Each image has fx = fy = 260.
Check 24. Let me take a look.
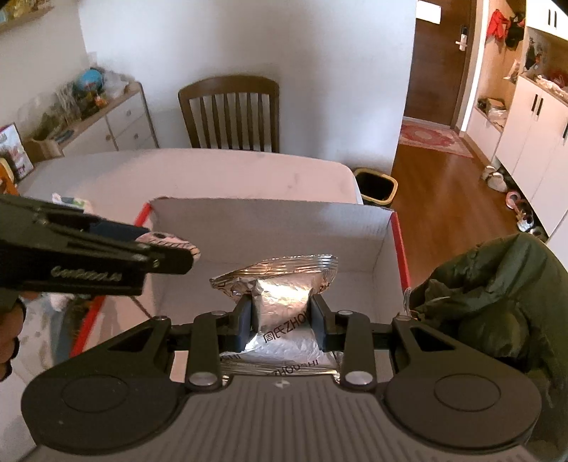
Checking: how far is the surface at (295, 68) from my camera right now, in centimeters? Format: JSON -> {"result_cm": 88.4}
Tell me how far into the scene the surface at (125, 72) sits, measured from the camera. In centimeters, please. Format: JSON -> {"result_cm": 94.4}
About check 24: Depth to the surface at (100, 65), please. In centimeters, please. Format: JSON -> {"result_cm": 87.9}
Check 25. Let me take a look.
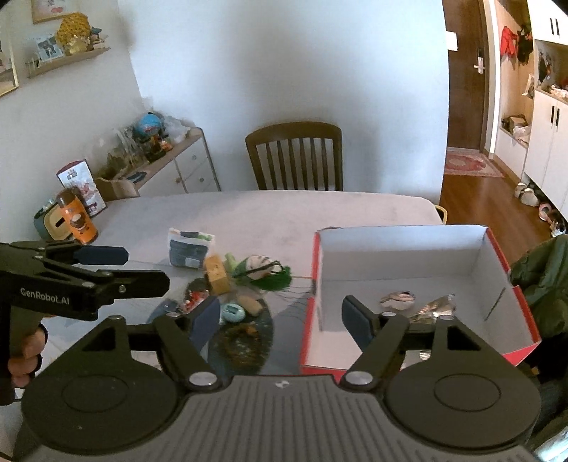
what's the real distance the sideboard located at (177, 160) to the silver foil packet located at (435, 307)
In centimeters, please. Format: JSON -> {"result_cm": 108.3}
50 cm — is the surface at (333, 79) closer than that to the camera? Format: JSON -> {"result": false}
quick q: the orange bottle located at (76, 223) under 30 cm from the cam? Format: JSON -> {"result": false}
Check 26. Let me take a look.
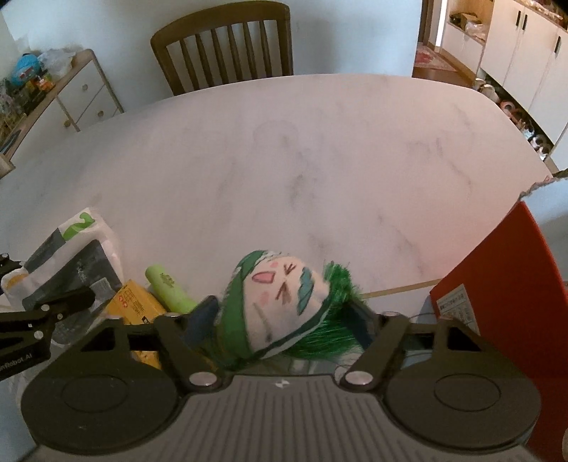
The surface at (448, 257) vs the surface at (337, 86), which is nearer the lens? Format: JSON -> {"result": "surface at (448, 257)"}
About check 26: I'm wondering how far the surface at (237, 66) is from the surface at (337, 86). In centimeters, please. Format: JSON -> {"result_cm": 64.0}
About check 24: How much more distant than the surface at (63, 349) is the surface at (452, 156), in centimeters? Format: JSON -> {"result_cm": 159.5}
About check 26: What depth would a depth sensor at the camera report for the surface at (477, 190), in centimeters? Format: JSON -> {"result_cm": 18.5}
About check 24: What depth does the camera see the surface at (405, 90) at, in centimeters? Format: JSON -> {"result_cm": 82.3}
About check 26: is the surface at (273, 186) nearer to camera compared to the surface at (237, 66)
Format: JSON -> {"result": true}
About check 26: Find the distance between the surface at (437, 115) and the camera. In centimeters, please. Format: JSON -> {"result_cm": 23.5}
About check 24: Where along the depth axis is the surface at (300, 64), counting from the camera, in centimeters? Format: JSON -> {"result_cm": 87.1}
